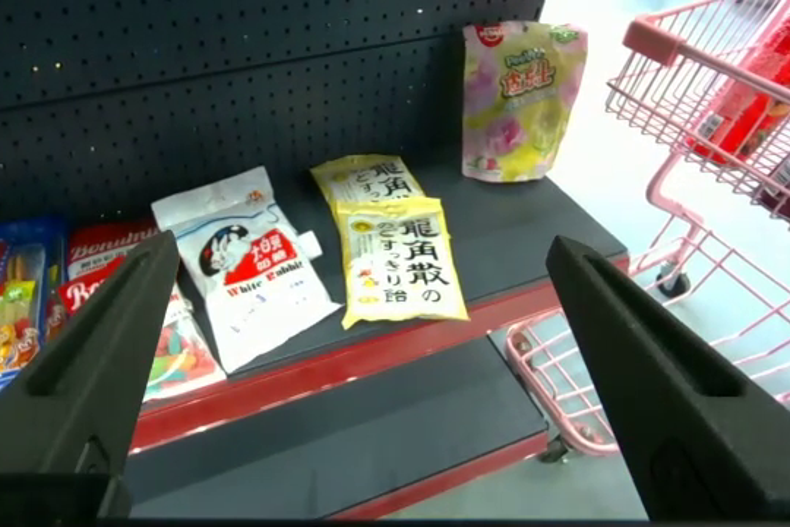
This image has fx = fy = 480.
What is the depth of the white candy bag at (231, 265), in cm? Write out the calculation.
Real span ≈ 12.2 cm
Endpoints: (196, 285), (294, 232)
Span in pixels = sqrt((294 - 196)^2 + (285 - 232)^2) = 111 px
Depth = focal length * real span / span in pixels = 480 * 12.2 / 111 = 52.8 cm
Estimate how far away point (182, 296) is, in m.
0.488
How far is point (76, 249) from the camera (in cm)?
57.2
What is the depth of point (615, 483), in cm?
91.0
